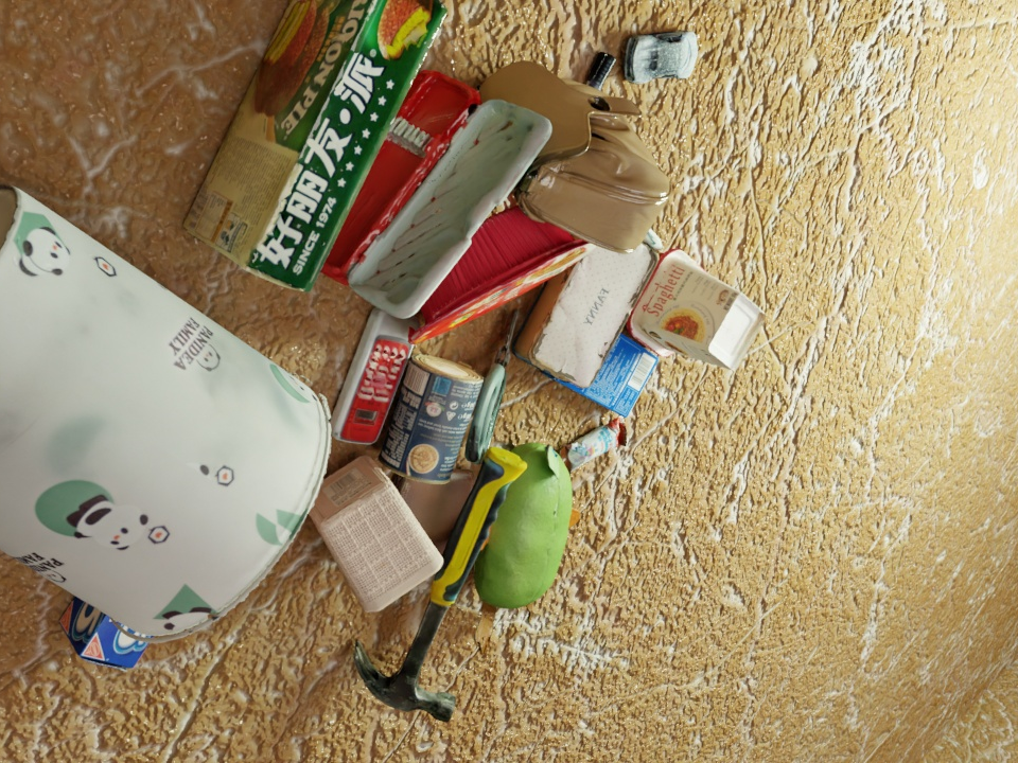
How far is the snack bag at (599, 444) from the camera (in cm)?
118.0
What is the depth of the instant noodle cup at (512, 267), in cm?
88.6
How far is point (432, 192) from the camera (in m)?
0.78
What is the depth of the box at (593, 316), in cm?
103.1
